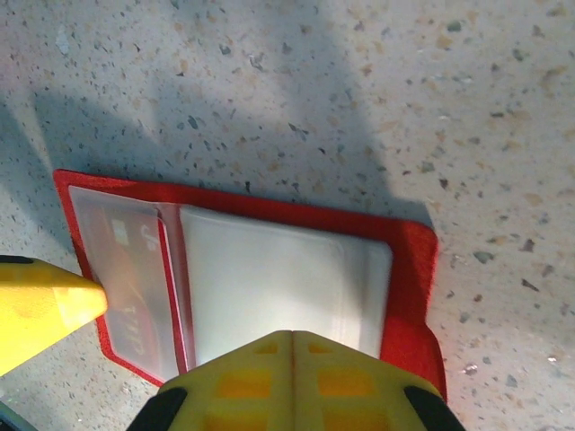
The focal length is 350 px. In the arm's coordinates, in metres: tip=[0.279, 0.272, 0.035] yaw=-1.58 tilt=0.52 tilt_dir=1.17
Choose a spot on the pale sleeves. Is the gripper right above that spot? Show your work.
Pale sleeves: at (269, 278)
Spot straight below the gripper: (320, 318)
Offset right in the image ~ -0.017 m
Offset up in the image ~ 0.010 m
Image right, in the arm's axes = (cos(yaw), sin(yaw)) = (cos(-1.58), sin(-1.58)) = (-0.009, -1.000)
Image up, in the arm's axes = (-sin(yaw), cos(yaw)) = (1.000, -0.009)
Move = offset right * image right + offset up * image up = -0.017 * (-0.009, -1.000) + 0.010 * (1.000, -0.009) = (0.010, 0.017) m
Goal = tip + move = (0.279, 0.272) + (0.010, 0.017) = (0.289, 0.289) m
Length of the move = sqrt(0.010**2 + 0.017**2) = 0.01972 m
Lined up (within 0.02 m)? 0.01972 < 0.02, so yes
